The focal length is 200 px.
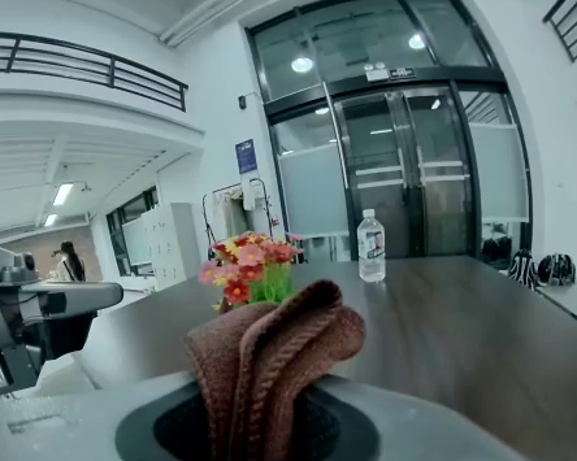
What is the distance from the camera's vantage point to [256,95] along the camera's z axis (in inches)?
106.61

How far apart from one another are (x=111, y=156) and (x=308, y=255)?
3815 mm

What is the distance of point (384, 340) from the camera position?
27.1cm

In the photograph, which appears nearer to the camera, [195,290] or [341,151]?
[195,290]

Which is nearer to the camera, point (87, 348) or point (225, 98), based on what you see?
point (87, 348)

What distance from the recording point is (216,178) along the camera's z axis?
2.939 metres

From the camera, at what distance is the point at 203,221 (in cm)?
309.2

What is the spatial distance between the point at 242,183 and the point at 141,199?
3463 millimetres

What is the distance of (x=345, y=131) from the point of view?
2.611 m

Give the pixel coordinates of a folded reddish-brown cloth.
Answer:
[270,366]

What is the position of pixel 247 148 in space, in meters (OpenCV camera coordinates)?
(-0.550, -1.183, 2.741)

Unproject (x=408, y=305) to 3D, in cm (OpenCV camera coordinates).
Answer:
(25.8, 14.6, 37.3)

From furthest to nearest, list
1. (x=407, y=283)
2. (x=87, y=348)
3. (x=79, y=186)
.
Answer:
1. (x=79, y=186)
2. (x=407, y=283)
3. (x=87, y=348)

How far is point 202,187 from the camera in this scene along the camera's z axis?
3.049 meters

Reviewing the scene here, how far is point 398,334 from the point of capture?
0.923ft

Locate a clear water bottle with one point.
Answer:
(372, 246)

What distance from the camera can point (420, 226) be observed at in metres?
2.413

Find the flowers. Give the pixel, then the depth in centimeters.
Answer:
(251, 260), 23.5 centimeters

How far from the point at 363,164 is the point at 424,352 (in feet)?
8.919

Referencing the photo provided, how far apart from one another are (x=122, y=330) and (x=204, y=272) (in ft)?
1.223
